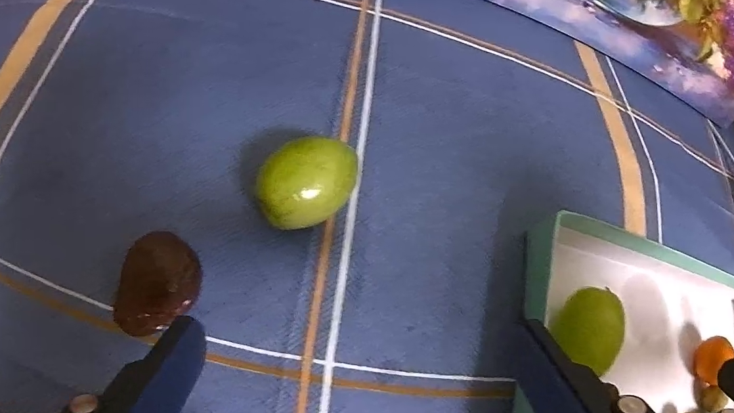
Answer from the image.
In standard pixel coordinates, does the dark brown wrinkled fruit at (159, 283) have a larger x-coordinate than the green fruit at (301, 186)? no
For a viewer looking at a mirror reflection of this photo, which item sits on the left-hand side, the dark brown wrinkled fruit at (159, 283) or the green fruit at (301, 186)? the green fruit
